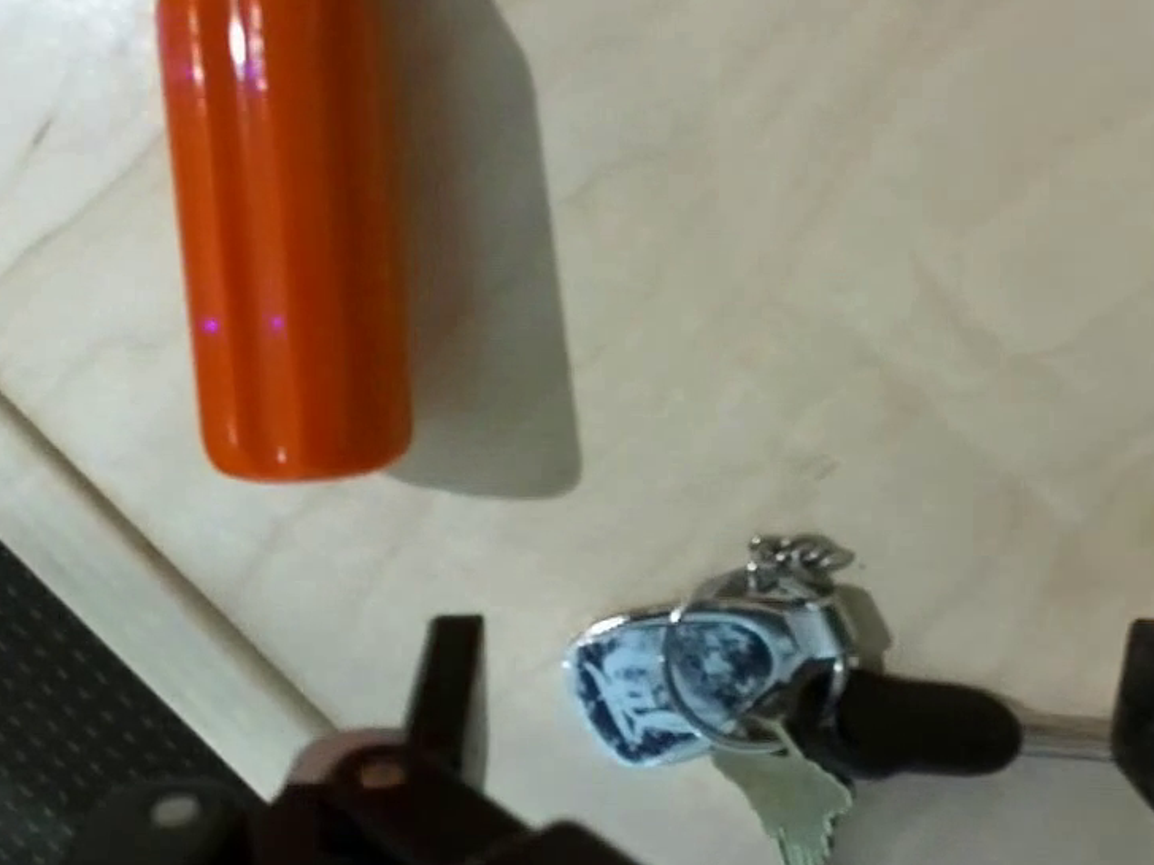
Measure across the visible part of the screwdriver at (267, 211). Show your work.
Physical span: about 2.8 cm
Opposite edges: (177, 220), (401, 199)
Span in the image = sqrt((401 - 177)^2 + (220 - 199)^2) = 225 px
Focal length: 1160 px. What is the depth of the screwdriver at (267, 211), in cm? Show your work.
Depth = focal length * physical span / span in the image = 1160 * 2.8 / 225 = 14.4 cm
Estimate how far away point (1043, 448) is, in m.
0.168
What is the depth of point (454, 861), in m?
0.095
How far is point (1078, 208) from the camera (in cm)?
15.8
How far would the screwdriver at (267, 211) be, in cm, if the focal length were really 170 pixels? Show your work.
Depth = focal length * physical span / span in the image = 170 * 2.8 / 225 = 2.1 cm
